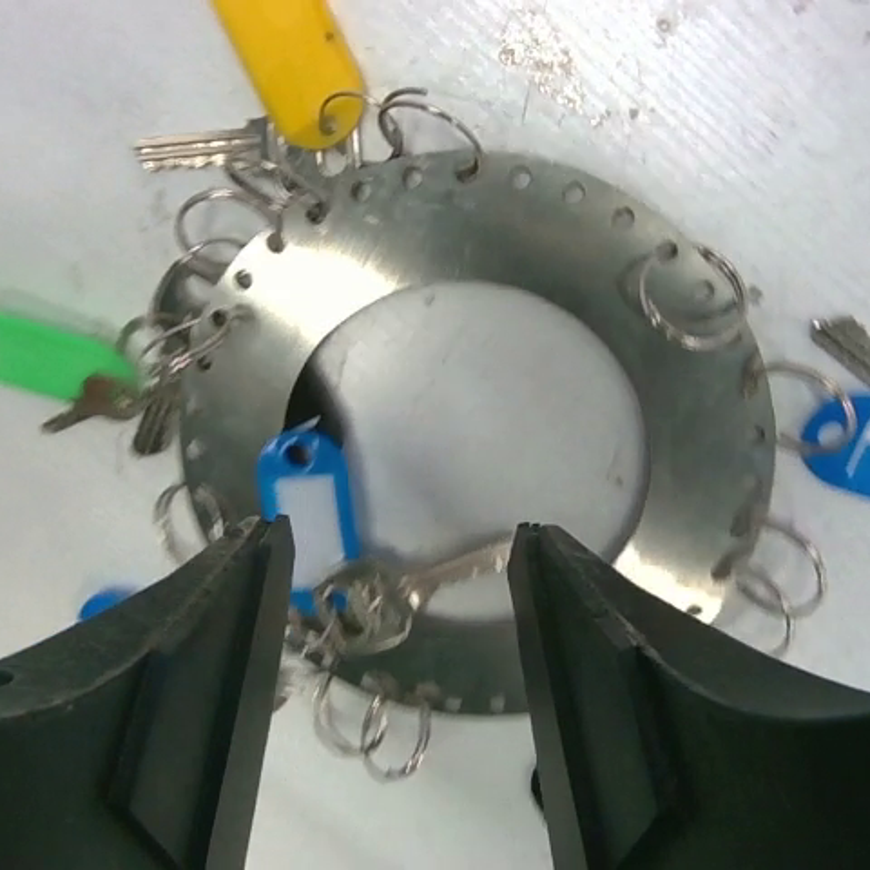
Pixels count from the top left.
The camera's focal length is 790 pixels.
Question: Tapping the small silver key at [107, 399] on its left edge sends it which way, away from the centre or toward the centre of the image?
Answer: toward the centre

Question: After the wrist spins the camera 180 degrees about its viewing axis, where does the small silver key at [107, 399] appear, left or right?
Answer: right

